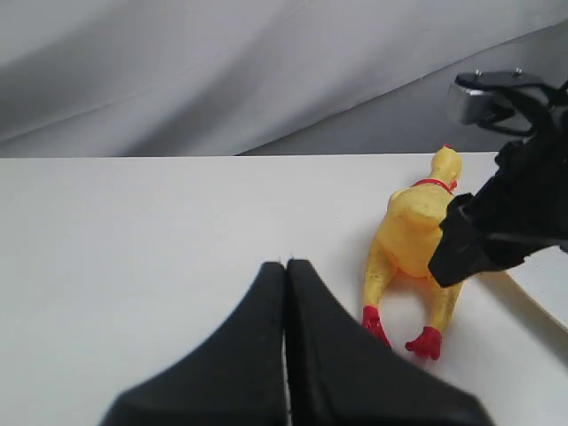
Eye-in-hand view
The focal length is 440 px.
What is the distance between the camera and point (x=496, y=43), in millimetres? Roughly is fine.
824
distance from the yellow rubber chicken located at (x=410, y=226) to point (x=496, y=43), in millimetres? Roughly is fine.
626
what depth is the yellow rubber chicken located at (x=410, y=226) at
I need it in millimetres. Roughly is fine.
365
Work out how far point (x=334, y=125) is from the camera's viewpoint. I need it in millimetres. Roughly is fine.
859
